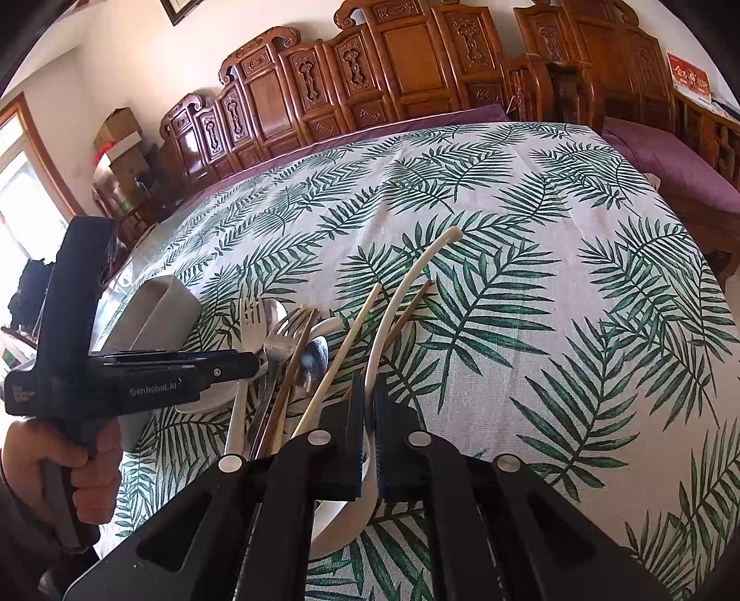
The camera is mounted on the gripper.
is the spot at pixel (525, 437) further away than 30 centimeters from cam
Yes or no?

no

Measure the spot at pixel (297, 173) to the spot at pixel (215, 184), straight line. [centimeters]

About 128.8 centimeters apart.

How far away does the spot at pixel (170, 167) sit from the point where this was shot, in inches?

Approximately 57.1 inches.

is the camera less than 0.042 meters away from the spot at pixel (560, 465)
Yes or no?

no

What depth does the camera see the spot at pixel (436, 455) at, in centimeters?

That's 7.2 centimeters.

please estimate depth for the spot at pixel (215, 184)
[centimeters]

I'd estimate 140.0 centimeters.

